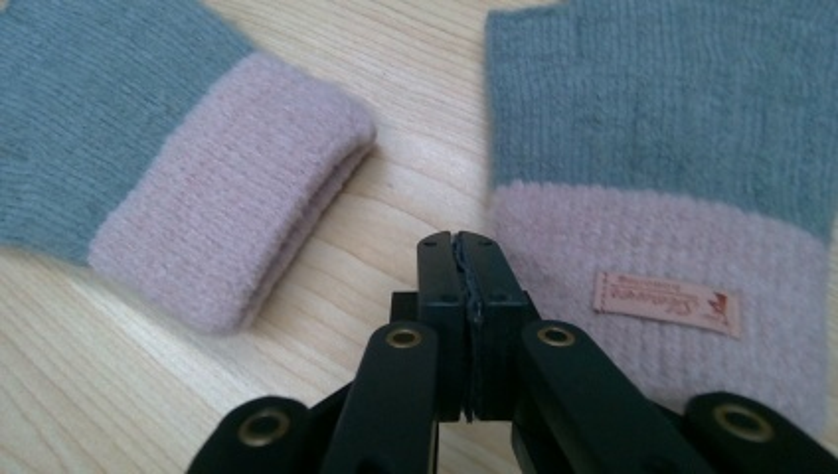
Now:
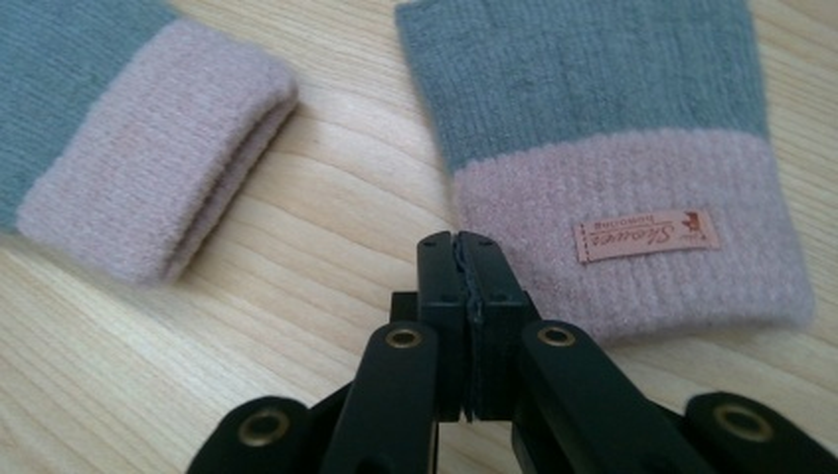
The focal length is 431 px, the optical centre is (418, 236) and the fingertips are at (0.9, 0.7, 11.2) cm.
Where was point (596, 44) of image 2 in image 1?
[677, 100]
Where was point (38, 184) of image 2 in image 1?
[111, 218]
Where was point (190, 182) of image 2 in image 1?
[269, 229]
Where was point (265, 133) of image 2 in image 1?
[342, 176]
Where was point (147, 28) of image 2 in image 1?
[223, 59]
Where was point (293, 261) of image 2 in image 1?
[363, 311]
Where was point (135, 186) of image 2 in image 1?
[211, 228]
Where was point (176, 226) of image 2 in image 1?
[254, 275]
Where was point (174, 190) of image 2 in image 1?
[253, 236]
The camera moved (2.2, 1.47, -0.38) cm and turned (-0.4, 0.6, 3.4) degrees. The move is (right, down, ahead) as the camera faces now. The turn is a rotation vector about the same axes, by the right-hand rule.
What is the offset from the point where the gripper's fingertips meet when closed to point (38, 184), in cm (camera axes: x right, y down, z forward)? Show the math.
Same point in image 1: (111, 218)
Lens distortion: small
With the camera's turn undone = (111, 218) rotated by (0.4, -0.6, -3.4) degrees = (103, 233)
Shift in x = 103 - 38 = 65 px
Pixels from centre = 103 - 418 = -315 px
Depth = (focal length * move right - pixels from centre * move ahead) / shift = (431 * 2.2 - (-315) * (-0.38)) / 65 = (948.2 - 119.7) / 65 = 828.5 / 65 = 12.7 cm
Right of the camera = (x - centre x) * depth / focal length = (38 - 418) * 12.7 / 431 = -11.2 cm
Down from the camera = (y - centre y) * depth / focal length = (184 - 236) * 12.7 / 431 = -1.5 cm
Offset = (right, down, depth) - fingertips = (-11.2, -1.5, 12.7) - (0.9, 0.7, 11.2) = (-12.1, -2.2, 1.5) cm
Would closing now pinch that exact spot? no
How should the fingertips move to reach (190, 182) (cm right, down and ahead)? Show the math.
Same point in image 1: (269, 229)
Lens distortion: small
With the camera's turn undone = (269, 229) rotated by (0.4, -0.6, -3.4) degrees = (264, 235)
Shift in x = 264 - 190 = 74 px
Pixels from centre = 264 - 418 = -154 px
Depth = (focal length * move right - pixels from centre * move ahead) / shift = (431 * 2.2 - (-154) * (-0.38)) / 74 = (948.2 - 58.52) / 74 = 889.68 / 74 = 12.0 cm
Right of the camera = (x - centre x) * depth / focal length = (190 - 418) * 12.0 / 431 = -6.3 cm
Down from the camera = (y - centre y) * depth / focal length = (182 - 236) * 12.0 / 431 = -1.5 cm
Offset = (right, down, depth) - fingertips = (-6.3, -1.5, 12.0) - (0.9, 0.7, 11.2) = (-7.2, -2.2, 0.8) cm
Would closing now pinch that exact spot? no
